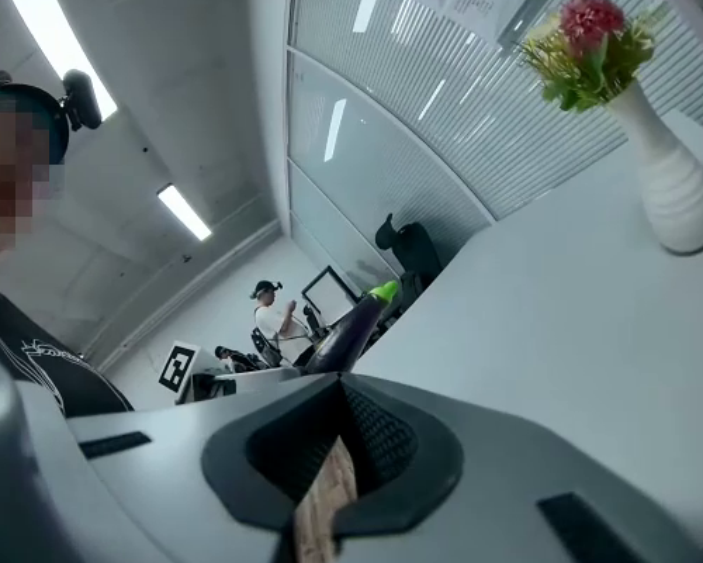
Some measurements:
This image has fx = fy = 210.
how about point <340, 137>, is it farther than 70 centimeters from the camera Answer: Yes.
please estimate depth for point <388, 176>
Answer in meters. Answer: About 1.274 meters.
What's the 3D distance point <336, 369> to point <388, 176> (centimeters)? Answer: About 134.9 centimeters, straight-line.
